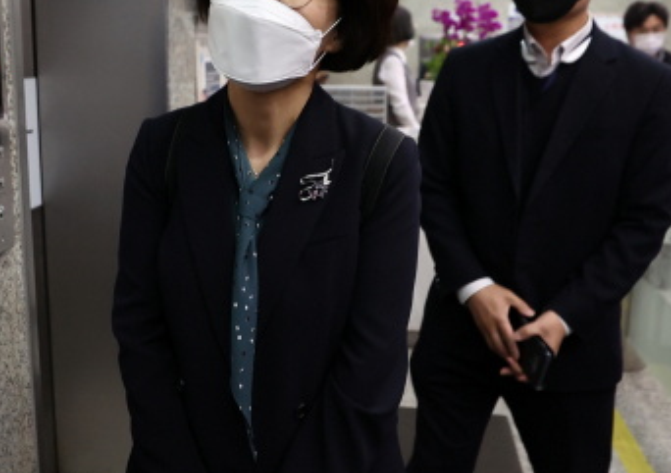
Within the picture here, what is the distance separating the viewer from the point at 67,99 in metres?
2.69

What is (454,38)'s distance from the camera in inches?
183

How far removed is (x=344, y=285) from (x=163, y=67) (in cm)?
161

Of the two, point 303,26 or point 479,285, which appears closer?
point 303,26

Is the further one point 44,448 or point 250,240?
point 44,448

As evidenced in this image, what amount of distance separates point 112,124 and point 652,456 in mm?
2381

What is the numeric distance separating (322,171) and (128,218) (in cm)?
32

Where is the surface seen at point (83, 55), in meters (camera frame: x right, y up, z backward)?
(-0.82, 0.59, -2.66)

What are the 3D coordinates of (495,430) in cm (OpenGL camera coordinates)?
(64, -78, -350)

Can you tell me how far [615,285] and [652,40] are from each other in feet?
11.0

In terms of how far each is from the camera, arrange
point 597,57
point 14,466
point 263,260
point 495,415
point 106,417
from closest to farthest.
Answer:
point 263,260 < point 14,466 < point 597,57 < point 106,417 < point 495,415

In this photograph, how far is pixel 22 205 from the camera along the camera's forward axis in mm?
1656

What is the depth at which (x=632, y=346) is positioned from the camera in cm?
438

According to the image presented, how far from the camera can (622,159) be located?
1949 millimetres

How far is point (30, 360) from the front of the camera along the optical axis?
1.72 meters

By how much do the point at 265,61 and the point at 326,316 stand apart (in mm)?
396

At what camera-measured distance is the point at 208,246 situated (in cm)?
125

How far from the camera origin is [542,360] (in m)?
1.91

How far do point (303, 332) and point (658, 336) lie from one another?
303 centimetres

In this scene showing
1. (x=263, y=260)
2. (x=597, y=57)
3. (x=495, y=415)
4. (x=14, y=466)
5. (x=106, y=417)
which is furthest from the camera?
(x=495, y=415)

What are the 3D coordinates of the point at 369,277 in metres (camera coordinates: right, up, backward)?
(0.05, -0.06, -1.30)

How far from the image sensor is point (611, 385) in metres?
2.04

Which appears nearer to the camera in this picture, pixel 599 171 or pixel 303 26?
pixel 303 26
